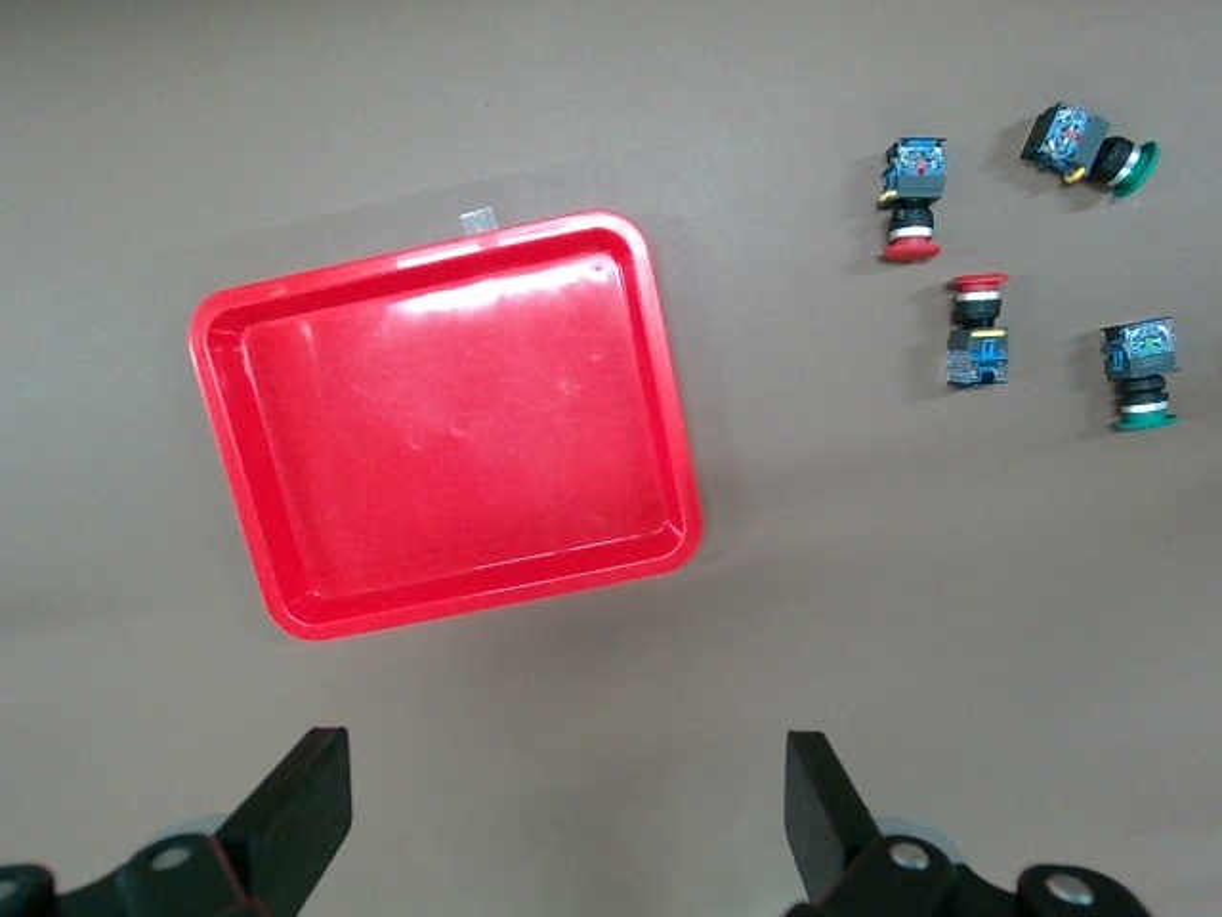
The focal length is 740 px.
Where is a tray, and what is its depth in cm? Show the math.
Position in the image: (447, 421)
Endpoints: (227, 473), (674, 382)
Size in the image = sqrt((674 - 227)**2 + (473 - 382)**2) = 456 px
Physical size ~ 32.9 cm
Depth = focal length * physical size / size in the image = 740 * 32.9 / 456 = 53.4 cm
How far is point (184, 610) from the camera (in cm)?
58.1
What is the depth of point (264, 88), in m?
0.518
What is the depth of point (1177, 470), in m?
0.566
